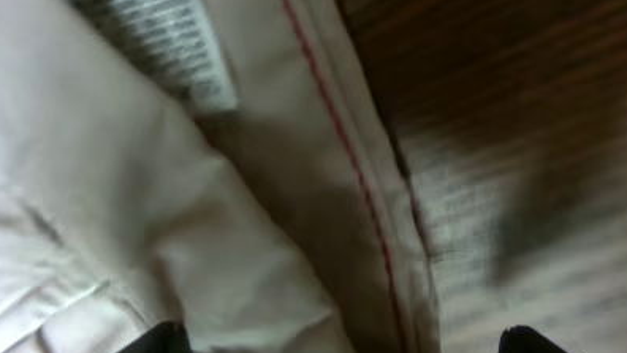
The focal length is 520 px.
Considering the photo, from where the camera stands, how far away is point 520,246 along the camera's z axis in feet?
0.32

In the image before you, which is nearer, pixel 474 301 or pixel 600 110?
pixel 600 110

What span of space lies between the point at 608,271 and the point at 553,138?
0.03 meters

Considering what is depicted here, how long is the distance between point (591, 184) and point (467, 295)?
0.03 metres

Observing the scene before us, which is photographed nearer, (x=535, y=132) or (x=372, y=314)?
(x=535, y=132)

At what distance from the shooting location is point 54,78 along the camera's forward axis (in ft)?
0.31

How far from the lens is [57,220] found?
10.6 cm

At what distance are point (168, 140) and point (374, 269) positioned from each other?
4.7cm

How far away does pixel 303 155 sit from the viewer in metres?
0.10

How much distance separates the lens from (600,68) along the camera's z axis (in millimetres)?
79

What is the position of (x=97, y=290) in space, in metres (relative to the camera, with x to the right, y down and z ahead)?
(-0.047, 0.025, 0.115)

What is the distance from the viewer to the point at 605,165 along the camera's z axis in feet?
0.29

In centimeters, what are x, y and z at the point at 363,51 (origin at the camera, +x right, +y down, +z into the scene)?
(0.8, -2.1, 8.6)

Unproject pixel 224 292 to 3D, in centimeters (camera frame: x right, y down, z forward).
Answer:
(-1.8, 2.3, 10.5)

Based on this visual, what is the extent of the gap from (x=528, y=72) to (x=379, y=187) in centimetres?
3.3

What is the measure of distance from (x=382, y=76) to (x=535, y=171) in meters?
0.03

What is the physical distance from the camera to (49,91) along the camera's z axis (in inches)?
3.70

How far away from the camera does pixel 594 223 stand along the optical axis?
0.09 metres

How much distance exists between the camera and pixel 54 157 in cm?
9.9
